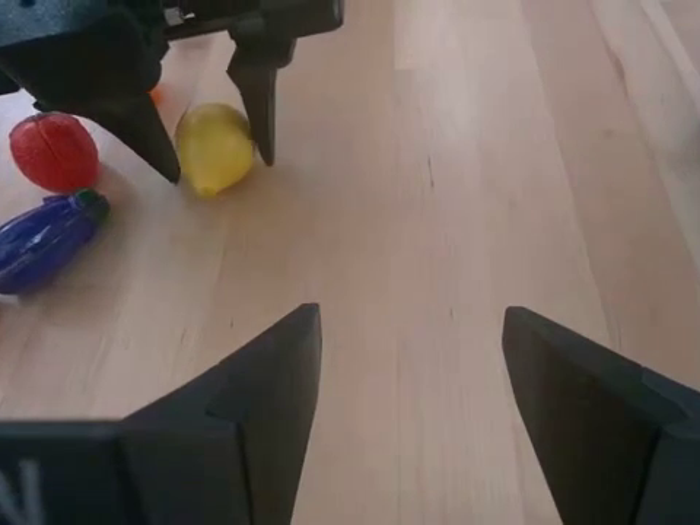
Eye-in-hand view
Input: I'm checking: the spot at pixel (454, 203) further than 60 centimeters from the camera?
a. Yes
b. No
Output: b
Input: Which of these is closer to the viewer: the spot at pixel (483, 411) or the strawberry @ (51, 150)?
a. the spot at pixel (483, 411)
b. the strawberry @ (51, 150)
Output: a
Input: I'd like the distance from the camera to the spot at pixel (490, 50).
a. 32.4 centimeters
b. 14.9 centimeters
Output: a
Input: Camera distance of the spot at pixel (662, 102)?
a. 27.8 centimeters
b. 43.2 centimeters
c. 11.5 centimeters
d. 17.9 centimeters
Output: a
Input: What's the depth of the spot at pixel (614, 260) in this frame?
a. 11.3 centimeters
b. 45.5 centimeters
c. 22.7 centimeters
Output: c
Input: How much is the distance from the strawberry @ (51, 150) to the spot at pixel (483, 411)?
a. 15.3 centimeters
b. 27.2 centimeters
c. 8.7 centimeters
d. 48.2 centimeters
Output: b
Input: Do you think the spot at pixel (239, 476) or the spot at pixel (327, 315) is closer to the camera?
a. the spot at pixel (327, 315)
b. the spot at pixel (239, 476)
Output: b
